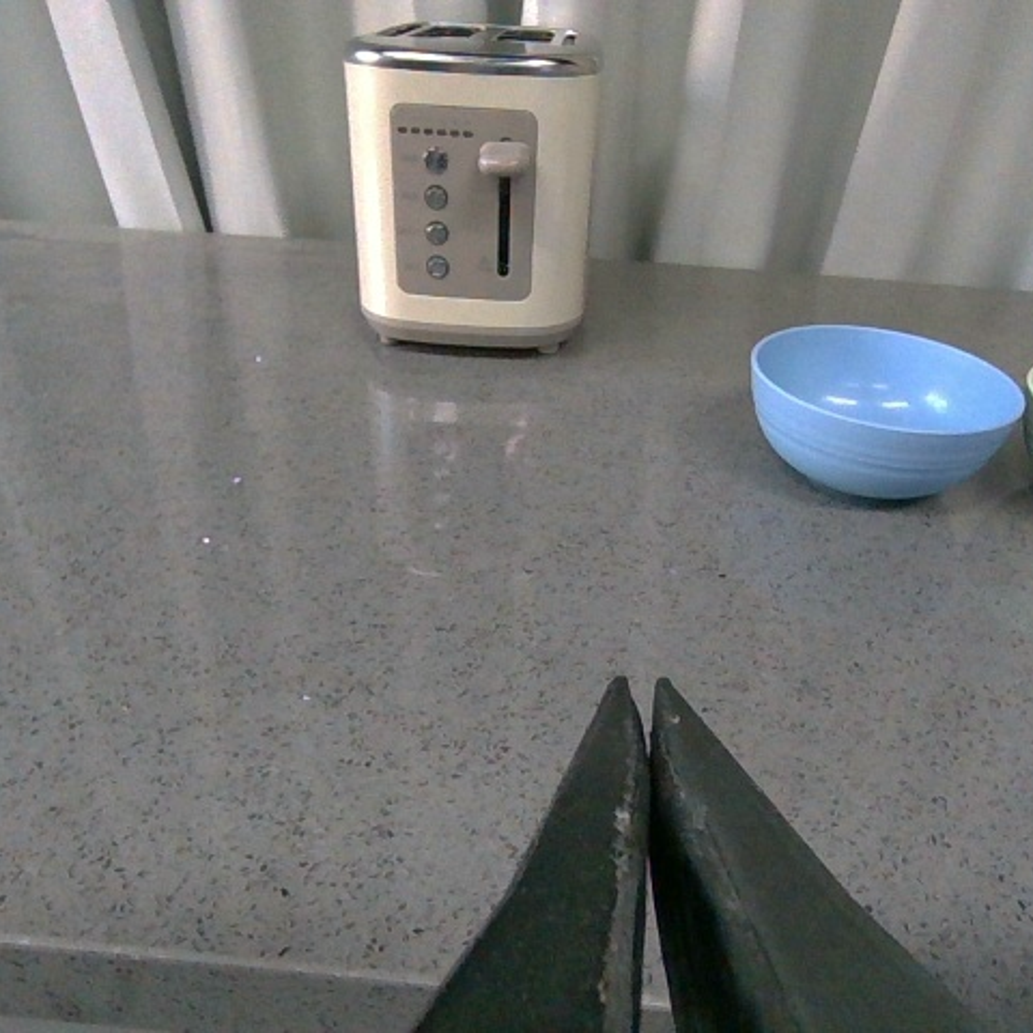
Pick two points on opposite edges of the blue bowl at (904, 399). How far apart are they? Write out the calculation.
True span ≈ 11.5 cm
Edge pixels: (754, 393), (1006, 435)
Apparent span = √((1006 − 754)² + (435 − 393)²) = 255 px
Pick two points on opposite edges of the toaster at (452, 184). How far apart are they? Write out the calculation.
True span ≈ 13.9 cm
Edge pixels: (354, 180), (588, 191)
Apparent span = √((588 − 354)² + (191 − 180)²) = 234 px
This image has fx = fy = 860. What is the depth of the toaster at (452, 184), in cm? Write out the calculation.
Depth = focal length × true span / apparent span = 860 × 13.9 / 234 = 51.1 cm
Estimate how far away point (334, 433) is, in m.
0.47
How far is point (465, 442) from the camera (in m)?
0.47
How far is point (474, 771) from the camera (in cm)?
27.7
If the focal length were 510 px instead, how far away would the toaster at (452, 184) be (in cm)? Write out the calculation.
Depth = focal length × true span / apparent span = 510 × 13.9 / 234 = 30.3 cm
